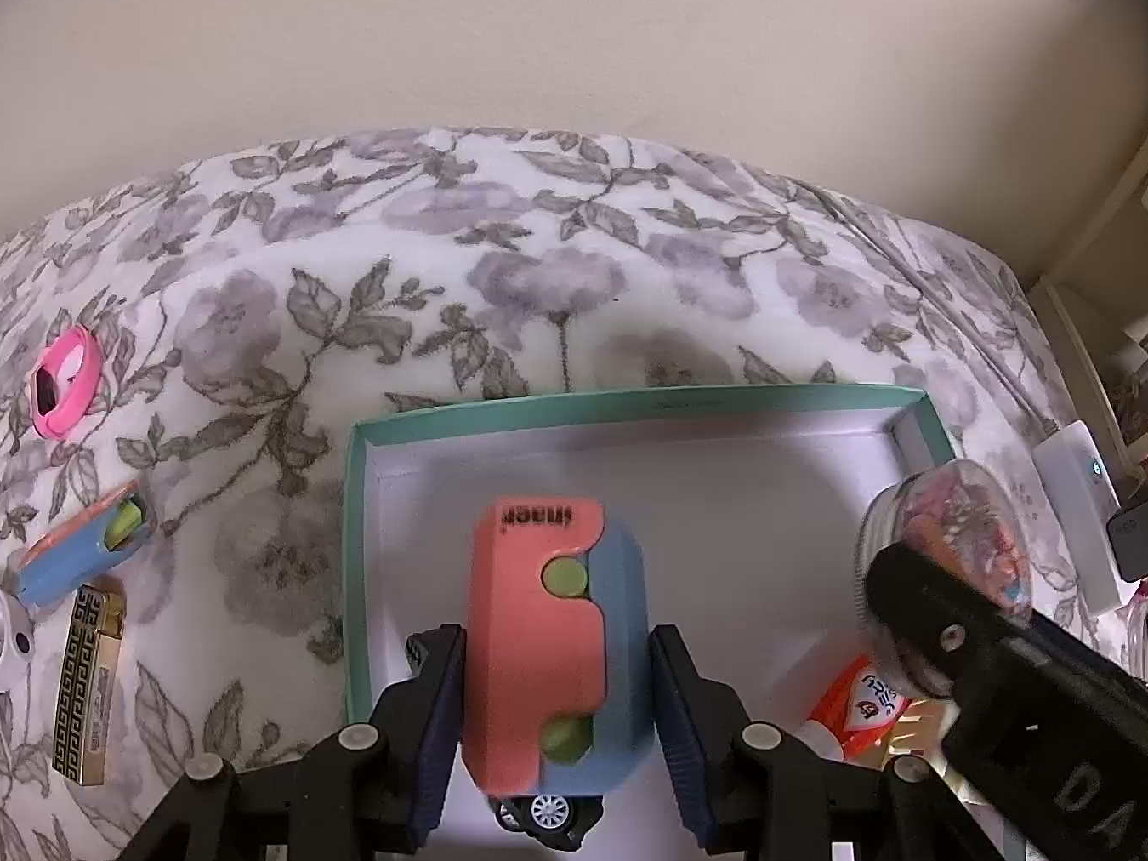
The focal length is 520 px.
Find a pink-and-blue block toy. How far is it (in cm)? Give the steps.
Pixel: (550, 635)
Endpoints: (466, 650), (648, 650)
Apparent size = 648 - 466 = 182 px
Real size ≈ 4.0 cm
Distance from the camera = focal length * real size / apparent size = 520 * 4.0 / 182 = 11.4 cm
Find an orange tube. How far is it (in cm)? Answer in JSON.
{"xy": [861, 703], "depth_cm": 14.0}
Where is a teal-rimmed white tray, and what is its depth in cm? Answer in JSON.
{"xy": [624, 401], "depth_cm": 17.1}
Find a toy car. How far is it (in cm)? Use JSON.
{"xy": [550, 813], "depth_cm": 11.4}
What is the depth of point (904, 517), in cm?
11.3
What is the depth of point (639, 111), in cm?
27.7
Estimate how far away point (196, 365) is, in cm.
19.8
